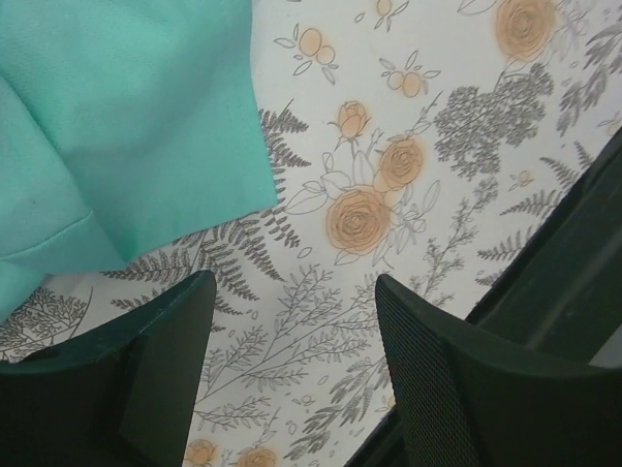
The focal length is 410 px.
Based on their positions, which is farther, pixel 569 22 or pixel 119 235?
pixel 569 22

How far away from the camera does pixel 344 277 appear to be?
24.3cm

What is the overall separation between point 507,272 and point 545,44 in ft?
0.472

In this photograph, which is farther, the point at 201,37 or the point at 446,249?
the point at 446,249

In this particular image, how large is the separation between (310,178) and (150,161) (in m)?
0.082

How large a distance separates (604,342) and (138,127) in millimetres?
383

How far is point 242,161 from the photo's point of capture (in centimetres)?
20.2

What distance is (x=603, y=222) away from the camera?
11.72 inches

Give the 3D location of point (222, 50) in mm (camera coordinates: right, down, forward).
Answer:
(-37, -76, 166)

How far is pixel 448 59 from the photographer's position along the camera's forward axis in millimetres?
224

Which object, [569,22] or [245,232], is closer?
[245,232]

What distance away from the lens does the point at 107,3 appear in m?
0.137

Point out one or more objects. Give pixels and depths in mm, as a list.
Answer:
- teal t-shirt (109, 126): 152 mm
- black strip (583, 250): 299 mm

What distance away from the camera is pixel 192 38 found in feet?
0.497

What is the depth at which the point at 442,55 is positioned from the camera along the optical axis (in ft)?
0.728

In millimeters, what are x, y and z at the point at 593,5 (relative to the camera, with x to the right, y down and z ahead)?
(166, -134, 242)

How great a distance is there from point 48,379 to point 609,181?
34.3cm

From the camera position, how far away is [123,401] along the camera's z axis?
0.241 ft
